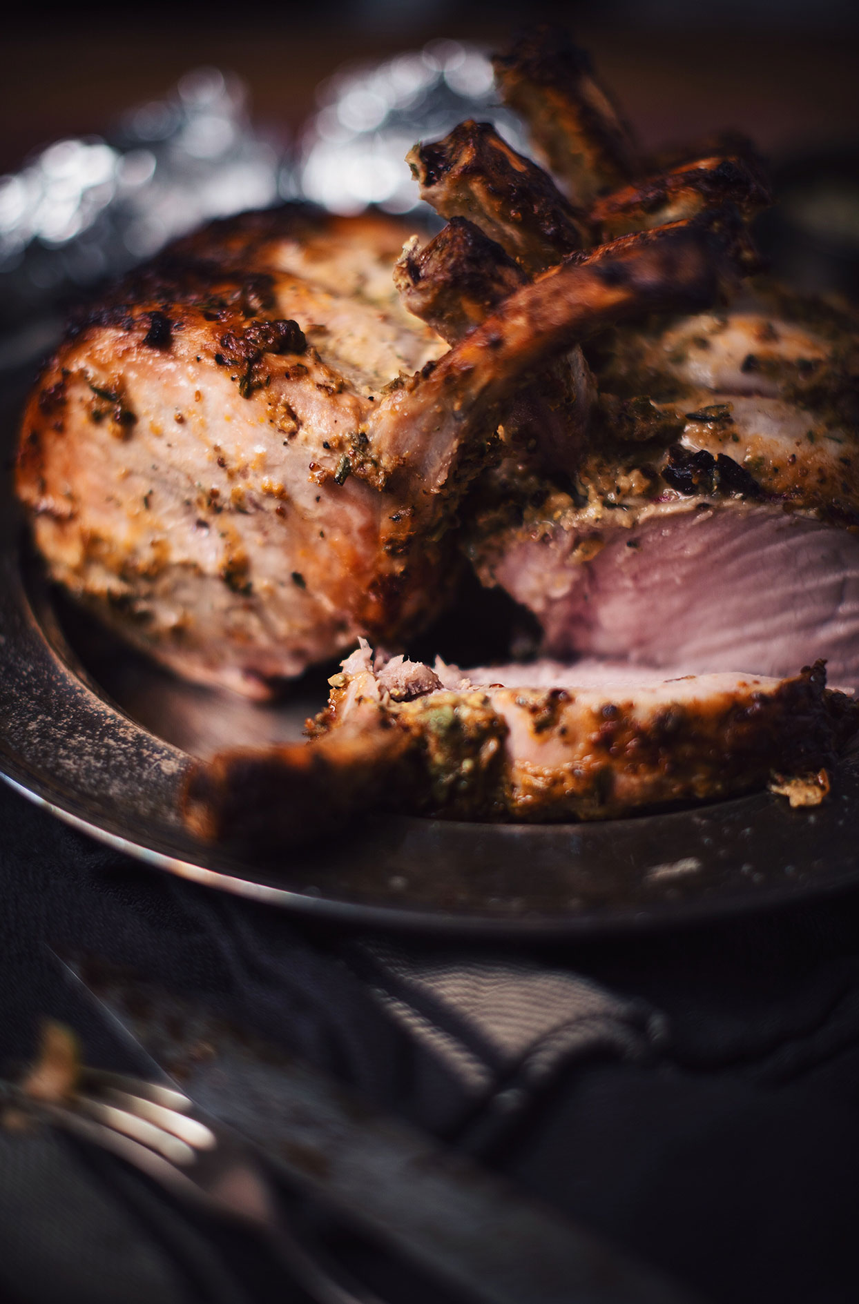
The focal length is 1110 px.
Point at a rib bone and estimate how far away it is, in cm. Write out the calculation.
Pixel: (498, 194)
Endpoints: (418, 143), (580, 248)
Span in pixels = sqrt((580 - 418)^2 + (248 - 143)^2) = 193 px
Physical span ≈ 5.7 cm
Distance from the camera = focal length * physical span / span in pixels = 1110 * 5.7 / 193 = 32.8 cm
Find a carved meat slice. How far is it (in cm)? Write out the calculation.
Pixel: (525, 742)
Endpoints: (190, 779), (854, 716)
Span in pixels = sqrt((854 - 190)^2 + (779 - 716)^2) = 667 px
Physical span ≈ 18.0 cm
Distance from the camera = focal length * physical span / span in pixels = 1110 * 18.0 / 667 = 30.0 cm
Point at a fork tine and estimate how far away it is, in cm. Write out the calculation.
Pixel: (136, 1129)
Endpoints: (76, 1100), (193, 1158)
Span in pixels = sqrt((193 - 76)^2 + (1158 - 1100)^2) = 131 px
Physical span ≈ 3.0 cm
Distance from the camera = focal length * physical span / span in pixels = 1110 * 3.0 / 131 = 25.4 cm
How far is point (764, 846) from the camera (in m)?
0.282
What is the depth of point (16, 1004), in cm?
28.9
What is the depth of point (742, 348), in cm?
36.6
